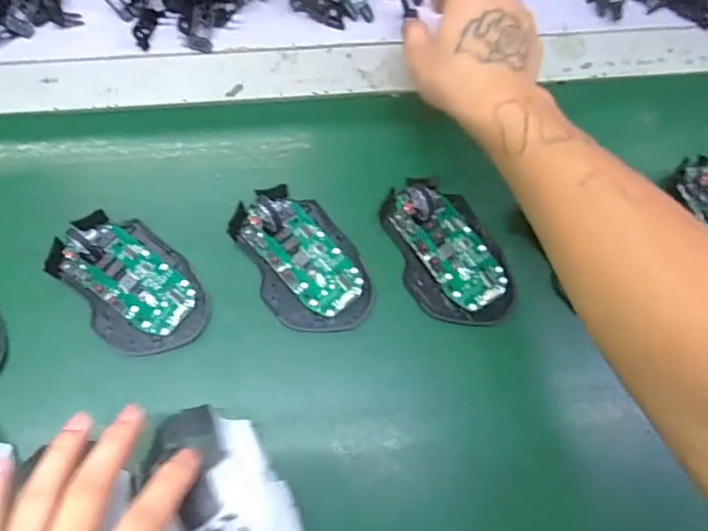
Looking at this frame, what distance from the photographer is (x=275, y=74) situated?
0.425 metres

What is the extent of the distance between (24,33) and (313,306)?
13.45 inches

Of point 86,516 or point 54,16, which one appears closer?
point 86,516

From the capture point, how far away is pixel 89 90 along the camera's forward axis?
39.4cm

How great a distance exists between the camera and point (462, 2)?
0.338 meters

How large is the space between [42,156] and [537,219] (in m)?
0.351

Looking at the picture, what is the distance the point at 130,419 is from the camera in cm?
27.2

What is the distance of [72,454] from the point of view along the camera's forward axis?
0.248 meters

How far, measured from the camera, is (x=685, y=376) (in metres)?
0.241

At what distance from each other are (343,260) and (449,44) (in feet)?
0.513

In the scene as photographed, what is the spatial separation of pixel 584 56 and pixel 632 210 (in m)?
0.271

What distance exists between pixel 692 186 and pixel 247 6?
388 millimetres

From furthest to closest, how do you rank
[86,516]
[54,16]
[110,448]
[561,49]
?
[561,49]
[54,16]
[110,448]
[86,516]

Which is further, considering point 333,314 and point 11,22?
point 11,22

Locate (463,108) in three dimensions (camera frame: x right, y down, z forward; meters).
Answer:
(0.068, -0.098, 0.330)

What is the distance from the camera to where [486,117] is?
31.8cm

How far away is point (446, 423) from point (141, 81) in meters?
0.355

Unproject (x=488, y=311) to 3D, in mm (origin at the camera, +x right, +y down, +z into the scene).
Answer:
(91, 32, 366)

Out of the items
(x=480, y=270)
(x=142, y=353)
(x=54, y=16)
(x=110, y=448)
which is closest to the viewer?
(x=110, y=448)

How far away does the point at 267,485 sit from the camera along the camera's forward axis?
11.13 inches

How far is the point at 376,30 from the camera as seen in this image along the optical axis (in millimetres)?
453

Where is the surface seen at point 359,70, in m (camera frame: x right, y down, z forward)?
(0.004, -0.166, 0.438)
